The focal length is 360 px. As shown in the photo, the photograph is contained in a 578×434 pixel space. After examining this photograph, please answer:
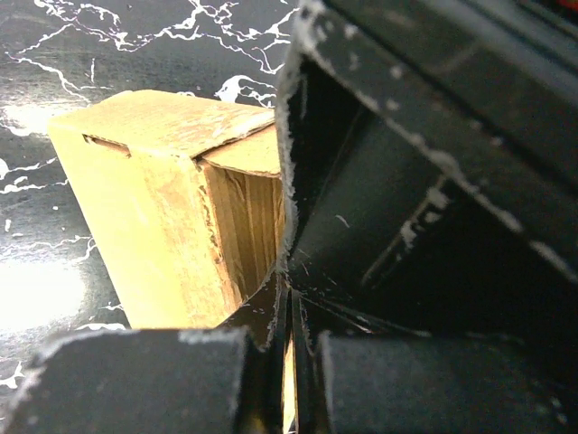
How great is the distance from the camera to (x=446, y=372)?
0.03m

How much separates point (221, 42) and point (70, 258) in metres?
0.19

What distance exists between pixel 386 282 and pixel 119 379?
0.06 m

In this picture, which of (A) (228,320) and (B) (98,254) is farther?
(B) (98,254)

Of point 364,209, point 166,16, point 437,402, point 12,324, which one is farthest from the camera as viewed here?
point 166,16

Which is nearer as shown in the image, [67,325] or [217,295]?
[217,295]

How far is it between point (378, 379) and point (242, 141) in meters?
0.09

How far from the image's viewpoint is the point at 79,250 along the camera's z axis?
230 millimetres

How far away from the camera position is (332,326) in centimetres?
7.8

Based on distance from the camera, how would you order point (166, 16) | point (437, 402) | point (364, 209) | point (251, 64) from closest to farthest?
1. point (437, 402)
2. point (364, 209)
3. point (166, 16)
4. point (251, 64)

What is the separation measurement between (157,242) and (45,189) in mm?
147

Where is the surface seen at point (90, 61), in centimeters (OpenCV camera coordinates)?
(-13.3, -10.5, 23.1)

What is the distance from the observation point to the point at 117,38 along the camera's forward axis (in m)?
0.24

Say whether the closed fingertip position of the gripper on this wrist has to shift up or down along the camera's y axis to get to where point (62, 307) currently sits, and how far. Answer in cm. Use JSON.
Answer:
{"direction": "down", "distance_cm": 3.7}

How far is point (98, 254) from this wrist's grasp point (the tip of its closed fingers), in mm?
154

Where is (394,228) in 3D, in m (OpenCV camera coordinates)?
(0.019, 0.001, 0.065)

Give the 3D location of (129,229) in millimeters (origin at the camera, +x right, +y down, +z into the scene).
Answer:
(-61, 3, 131)

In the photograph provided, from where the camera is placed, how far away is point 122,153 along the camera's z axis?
0.373ft

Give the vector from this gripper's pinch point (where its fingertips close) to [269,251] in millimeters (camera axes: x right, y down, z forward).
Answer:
(-6, -8, -23)

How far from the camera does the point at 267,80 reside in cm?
29.3

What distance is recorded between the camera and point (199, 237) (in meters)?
0.11

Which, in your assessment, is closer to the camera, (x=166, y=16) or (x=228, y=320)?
(x=228, y=320)

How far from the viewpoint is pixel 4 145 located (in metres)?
0.21

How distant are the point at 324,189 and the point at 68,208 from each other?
21.5 centimetres

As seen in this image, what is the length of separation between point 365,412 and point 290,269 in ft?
0.22

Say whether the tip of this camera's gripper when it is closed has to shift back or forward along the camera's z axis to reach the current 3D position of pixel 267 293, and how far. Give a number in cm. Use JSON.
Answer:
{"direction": "back", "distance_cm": 4.6}

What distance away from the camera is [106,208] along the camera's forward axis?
0.445ft
